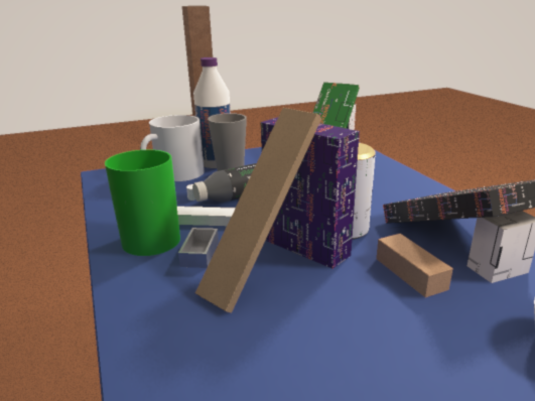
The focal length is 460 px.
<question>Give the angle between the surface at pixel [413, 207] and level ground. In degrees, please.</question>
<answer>90</answer>
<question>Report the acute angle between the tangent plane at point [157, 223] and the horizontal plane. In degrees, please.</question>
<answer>89</answer>
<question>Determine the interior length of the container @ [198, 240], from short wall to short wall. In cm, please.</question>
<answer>6.2</answer>
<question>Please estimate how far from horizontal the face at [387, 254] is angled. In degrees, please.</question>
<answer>89</answer>
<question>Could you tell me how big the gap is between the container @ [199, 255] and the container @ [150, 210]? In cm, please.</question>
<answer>1.9</answer>
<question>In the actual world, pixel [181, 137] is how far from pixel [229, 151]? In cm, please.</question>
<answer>8.6</answer>
